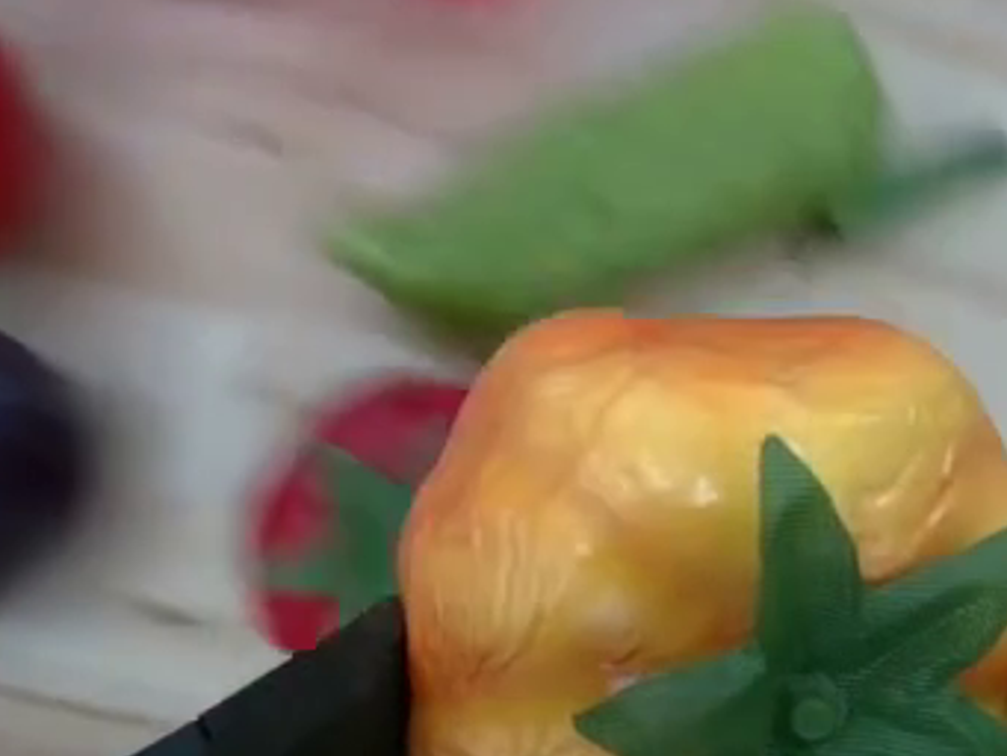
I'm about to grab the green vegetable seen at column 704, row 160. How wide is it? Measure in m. About 0.040 m
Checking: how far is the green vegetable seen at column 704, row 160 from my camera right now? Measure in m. About 0.202 m
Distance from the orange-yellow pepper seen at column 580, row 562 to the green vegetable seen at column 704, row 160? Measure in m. About 0.140 m
